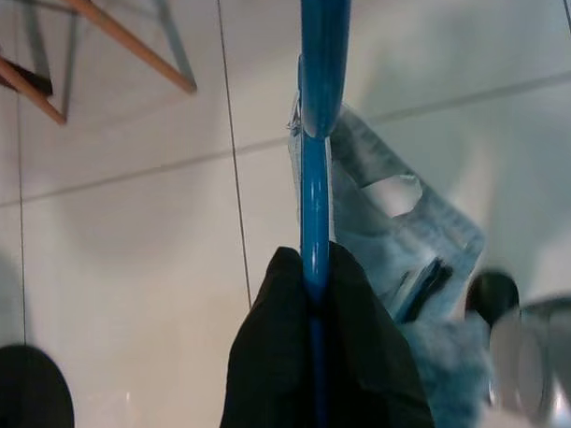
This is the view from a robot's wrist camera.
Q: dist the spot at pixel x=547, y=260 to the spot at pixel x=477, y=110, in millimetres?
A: 248mm
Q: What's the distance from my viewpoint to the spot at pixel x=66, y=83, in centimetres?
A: 89.3cm
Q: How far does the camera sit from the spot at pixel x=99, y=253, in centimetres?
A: 84.3cm
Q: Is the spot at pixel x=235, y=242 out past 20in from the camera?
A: Yes
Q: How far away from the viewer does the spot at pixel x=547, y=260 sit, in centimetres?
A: 55.4cm
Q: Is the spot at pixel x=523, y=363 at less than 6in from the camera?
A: No
